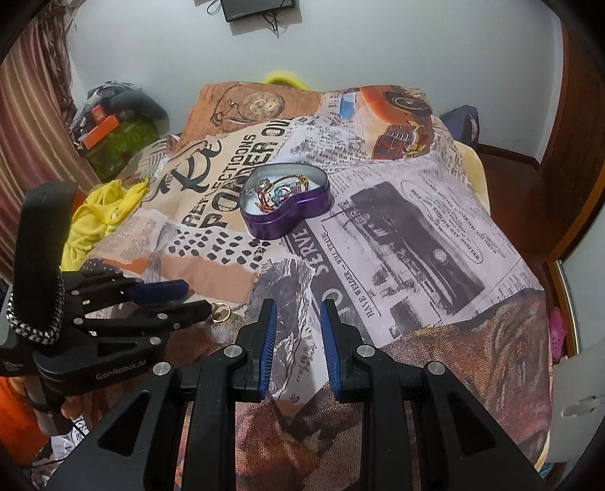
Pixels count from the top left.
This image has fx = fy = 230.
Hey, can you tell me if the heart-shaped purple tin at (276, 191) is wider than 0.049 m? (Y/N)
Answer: Y
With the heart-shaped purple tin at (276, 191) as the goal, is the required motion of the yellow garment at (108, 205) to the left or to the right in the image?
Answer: right
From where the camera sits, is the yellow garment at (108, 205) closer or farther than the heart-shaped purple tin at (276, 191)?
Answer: farther
